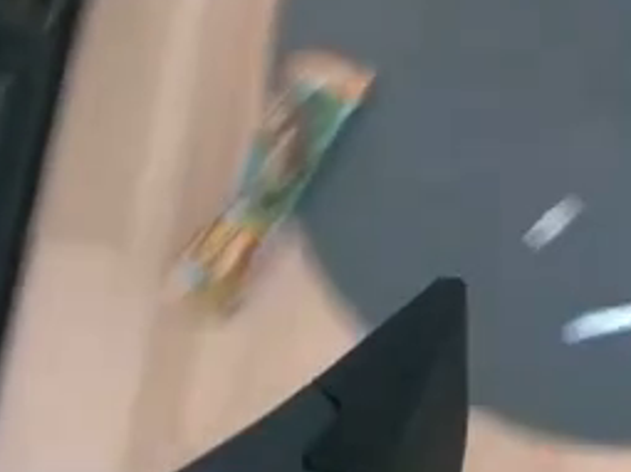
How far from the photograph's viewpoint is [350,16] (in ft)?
1.361

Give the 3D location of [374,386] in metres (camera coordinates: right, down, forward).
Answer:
(0.005, 0.013, 0.071)

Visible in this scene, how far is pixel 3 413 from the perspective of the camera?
45.9cm

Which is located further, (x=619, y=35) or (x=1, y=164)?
(x=1, y=164)

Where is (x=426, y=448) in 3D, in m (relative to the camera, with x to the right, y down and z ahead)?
(0.010, 0.019, 0.071)

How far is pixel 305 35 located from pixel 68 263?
0.558 ft

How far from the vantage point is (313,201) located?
420 mm

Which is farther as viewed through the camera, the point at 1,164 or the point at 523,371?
the point at 1,164

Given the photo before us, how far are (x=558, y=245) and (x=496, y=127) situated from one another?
6.9 centimetres

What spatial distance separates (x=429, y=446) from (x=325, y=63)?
0.357 meters

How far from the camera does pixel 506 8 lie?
39.7 cm

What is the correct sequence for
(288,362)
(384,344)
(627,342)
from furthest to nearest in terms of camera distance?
(288,362)
(627,342)
(384,344)

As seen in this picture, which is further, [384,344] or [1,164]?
[1,164]

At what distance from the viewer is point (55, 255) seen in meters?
0.453

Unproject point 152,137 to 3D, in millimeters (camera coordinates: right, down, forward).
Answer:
(-82, -53, 442)

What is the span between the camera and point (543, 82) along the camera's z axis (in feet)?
1.290

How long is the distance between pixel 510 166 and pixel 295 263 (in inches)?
4.77

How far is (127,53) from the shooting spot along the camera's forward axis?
44.5 cm

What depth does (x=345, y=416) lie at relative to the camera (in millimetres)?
67

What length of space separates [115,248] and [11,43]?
118 millimetres

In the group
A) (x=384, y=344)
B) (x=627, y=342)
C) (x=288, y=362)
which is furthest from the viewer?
(x=288, y=362)

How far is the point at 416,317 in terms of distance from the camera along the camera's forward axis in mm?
86

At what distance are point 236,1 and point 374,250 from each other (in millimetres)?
151
